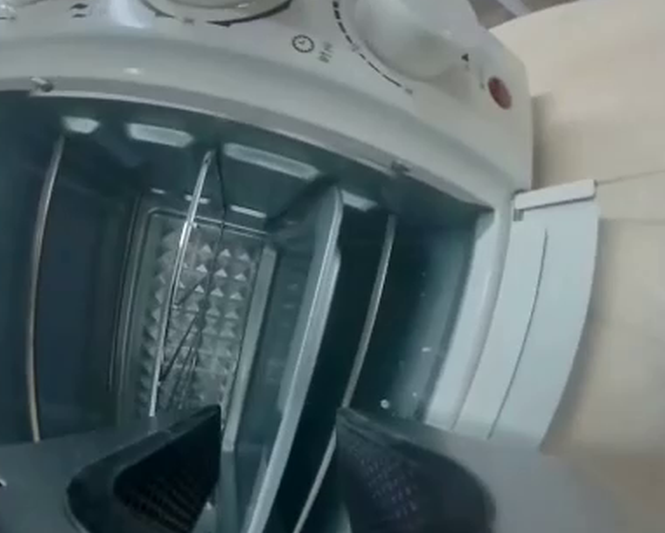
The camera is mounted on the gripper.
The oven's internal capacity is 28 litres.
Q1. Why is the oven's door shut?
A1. The oven's door isn't shut; it is open.

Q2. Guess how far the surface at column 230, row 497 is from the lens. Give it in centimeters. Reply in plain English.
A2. Roughly 21.7cm from the viewpoint.

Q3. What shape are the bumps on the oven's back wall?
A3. Like small pyramids

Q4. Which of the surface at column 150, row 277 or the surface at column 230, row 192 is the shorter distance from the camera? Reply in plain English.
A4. The surface at column 230, row 192 is closer.

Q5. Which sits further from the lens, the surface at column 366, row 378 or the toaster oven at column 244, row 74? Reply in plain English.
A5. My answer is the surface at column 366, row 378.

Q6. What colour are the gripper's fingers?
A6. Black

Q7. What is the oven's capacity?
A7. The oven's capacity is 28 litres.

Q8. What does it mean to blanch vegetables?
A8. Boil briefly, then chill in ice water

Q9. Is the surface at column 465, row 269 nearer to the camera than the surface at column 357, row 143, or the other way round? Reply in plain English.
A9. Closer: the surface at column 357, row 143

